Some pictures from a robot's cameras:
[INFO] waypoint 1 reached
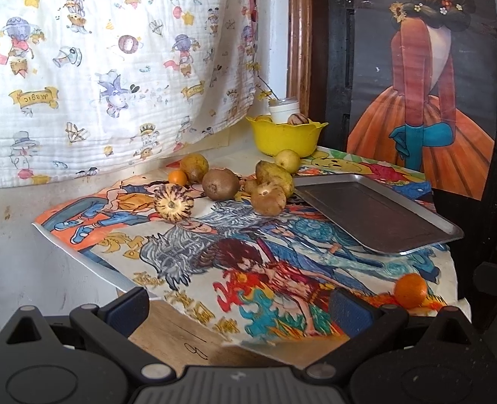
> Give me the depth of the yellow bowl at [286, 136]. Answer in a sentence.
In camera coordinates, the yellow bowl at [286, 136] has a depth of 67.8 centimeters.
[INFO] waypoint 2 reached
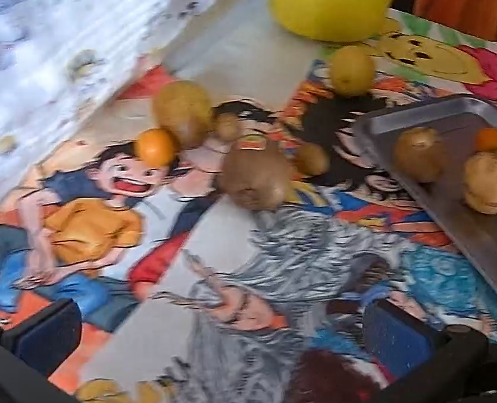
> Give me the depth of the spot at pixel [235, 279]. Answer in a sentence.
From the look of it, the spot at pixel [235, 279] is 28.9 centimeters from the camera.
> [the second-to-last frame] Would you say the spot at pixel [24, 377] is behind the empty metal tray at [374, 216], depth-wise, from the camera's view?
no
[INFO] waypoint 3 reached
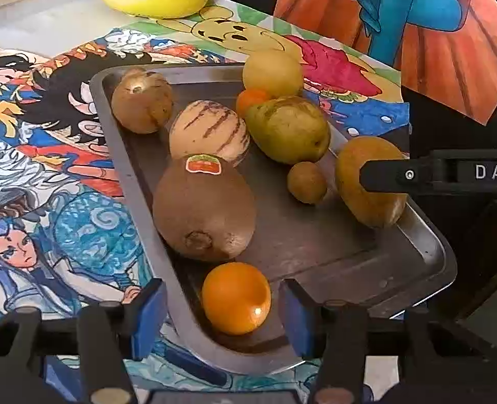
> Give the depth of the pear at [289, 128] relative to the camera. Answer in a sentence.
The picture puts the pear at [289, 128] at a depth of 26.3 centimeters.
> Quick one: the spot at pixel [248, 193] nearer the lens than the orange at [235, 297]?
no
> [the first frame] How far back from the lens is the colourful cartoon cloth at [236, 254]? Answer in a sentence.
The colourful cartoon cloth at [236, 254] lies at roughly 27.4 centimeters from the camera.
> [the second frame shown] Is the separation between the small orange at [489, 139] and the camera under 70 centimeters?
yes
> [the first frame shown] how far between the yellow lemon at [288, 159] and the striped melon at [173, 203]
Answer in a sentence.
Taking depth into account, the yellow lemon at [288, 159] and the striped melon at [173, 203] are 30.5 centimeters apart.
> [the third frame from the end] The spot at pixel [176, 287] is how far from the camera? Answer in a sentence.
The spot at pixel [176, 287] has a depth from the camera of 21.0 centimeters.
